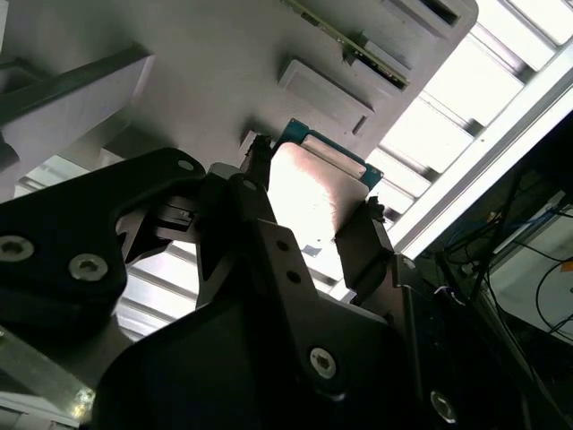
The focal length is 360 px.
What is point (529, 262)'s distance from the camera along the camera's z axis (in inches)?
46.95

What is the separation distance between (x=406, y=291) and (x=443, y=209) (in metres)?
0.185

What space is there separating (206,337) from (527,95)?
242 millimetres

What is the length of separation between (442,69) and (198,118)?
15.0 cm

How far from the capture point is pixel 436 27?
171mm

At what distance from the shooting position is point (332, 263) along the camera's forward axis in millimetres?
293

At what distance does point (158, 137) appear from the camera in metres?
0.228

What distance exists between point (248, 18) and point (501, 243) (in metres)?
1.107

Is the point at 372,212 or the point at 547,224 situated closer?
the point at 372,212

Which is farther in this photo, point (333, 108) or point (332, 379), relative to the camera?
point (333, 108)

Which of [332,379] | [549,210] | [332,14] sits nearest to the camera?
[332,379]

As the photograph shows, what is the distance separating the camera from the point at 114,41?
198 millimetres

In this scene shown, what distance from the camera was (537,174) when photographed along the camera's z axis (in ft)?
3.691

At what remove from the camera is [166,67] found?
20.5 cm

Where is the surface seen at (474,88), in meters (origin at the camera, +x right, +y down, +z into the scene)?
(0.115, -0.076, 0.214)

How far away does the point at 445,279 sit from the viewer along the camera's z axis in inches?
46.00

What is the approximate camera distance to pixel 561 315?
1.335 meters

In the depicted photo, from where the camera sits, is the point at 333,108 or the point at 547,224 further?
the point at 547,224

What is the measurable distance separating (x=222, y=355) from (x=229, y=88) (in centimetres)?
17.8

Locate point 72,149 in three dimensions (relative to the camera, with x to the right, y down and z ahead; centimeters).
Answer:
(-14.2, -4.3, 23.6)

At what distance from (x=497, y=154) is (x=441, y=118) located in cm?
4.9

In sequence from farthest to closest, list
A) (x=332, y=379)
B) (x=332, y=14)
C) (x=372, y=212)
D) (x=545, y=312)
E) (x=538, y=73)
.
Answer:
(x=545, y=312) > (x=538, y=73) > (x=332, y=14) > (x=372, y=212) > (x=332, y=379)

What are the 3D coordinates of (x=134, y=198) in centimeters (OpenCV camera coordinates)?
(-3.6, -0.4, 8.6)
